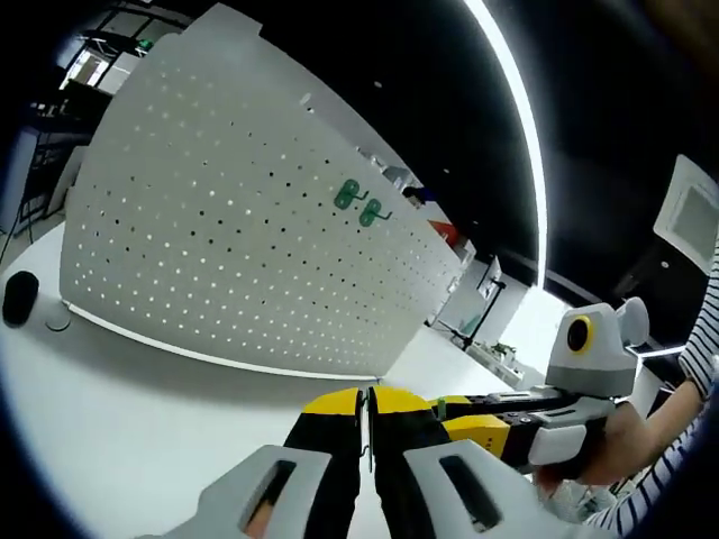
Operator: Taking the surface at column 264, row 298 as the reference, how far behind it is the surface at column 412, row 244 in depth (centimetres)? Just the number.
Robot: 11.7
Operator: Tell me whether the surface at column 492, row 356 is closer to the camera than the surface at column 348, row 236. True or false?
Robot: false
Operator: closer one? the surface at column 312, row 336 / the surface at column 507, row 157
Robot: surface at column 312, row 336
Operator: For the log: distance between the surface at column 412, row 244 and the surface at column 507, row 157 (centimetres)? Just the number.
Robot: 268.4
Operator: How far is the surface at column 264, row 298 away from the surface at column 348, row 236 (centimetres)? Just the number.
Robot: 15.0
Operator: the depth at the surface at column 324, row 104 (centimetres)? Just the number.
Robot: 230.4
